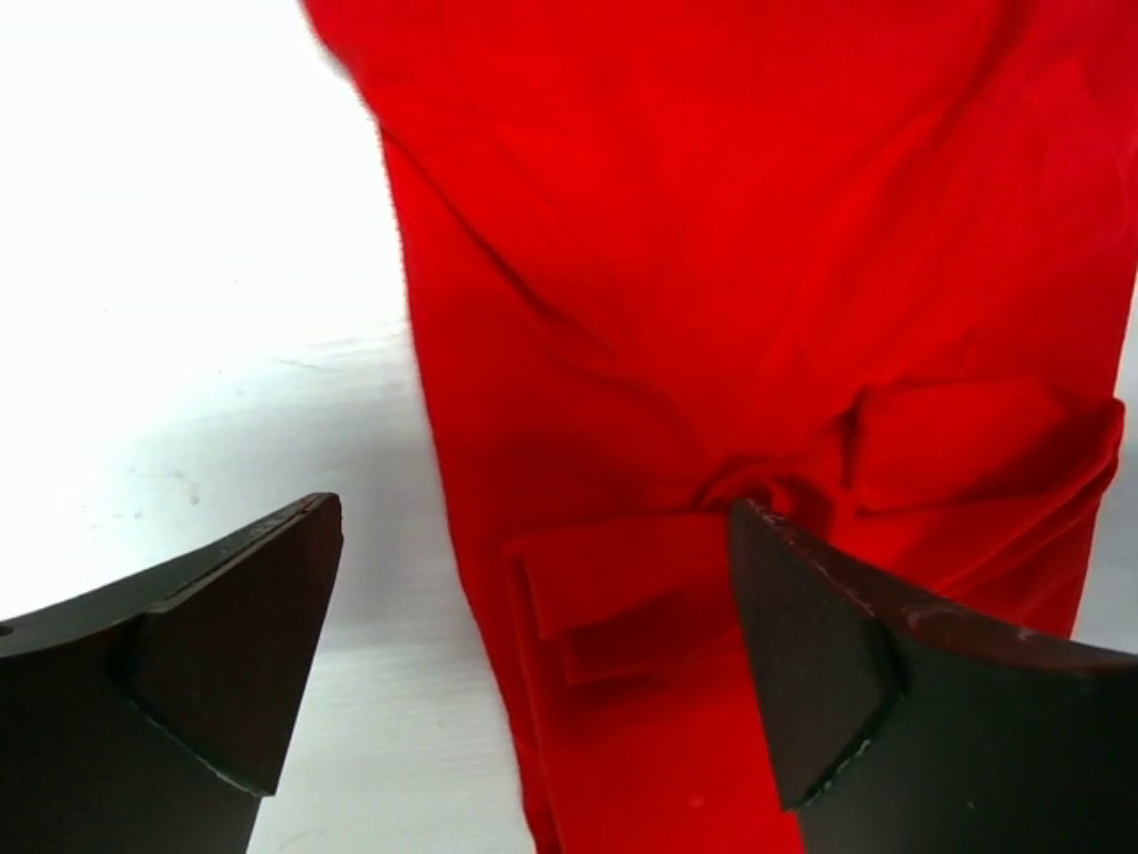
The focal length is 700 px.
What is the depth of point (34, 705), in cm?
6.4
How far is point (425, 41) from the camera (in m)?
0.190
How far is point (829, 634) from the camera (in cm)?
9.3
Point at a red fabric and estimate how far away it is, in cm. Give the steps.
Position in the image: (795, 257)
Endpoints: (432, 427), (1119, 427)
Apparent size = 1119 - 432 = 687 px
Real size ≈ 22.6 cm
Depth = focal length · real size / apparent size = 700 · 22.6 / 687 = 23.0 cm
